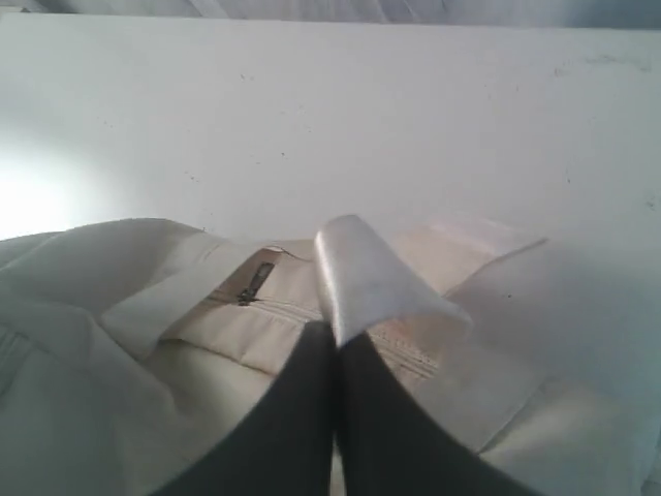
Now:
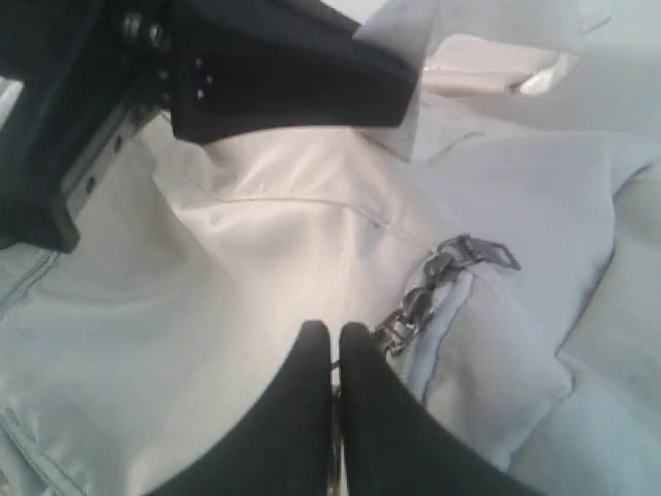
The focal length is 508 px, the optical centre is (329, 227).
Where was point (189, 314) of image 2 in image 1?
out of view
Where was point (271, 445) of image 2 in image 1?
on the gripper
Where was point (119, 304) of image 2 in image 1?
out of view
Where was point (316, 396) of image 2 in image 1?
on the gripper
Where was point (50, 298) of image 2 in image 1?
out of view
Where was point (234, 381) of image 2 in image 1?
out of view
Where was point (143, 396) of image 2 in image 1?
out of view
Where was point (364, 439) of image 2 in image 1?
on the gripper
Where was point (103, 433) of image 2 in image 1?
out of view
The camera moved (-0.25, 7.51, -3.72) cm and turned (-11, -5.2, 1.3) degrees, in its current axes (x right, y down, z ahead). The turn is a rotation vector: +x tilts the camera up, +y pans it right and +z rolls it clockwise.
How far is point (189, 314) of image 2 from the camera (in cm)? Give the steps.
In image 1: out of view, so can't triangulate
Depth by eye ≈ 34.9 cm
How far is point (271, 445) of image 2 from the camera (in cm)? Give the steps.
In image 1: it moves with the camera, so can't triangulate
Depth by eye ≈ 7.0 cm
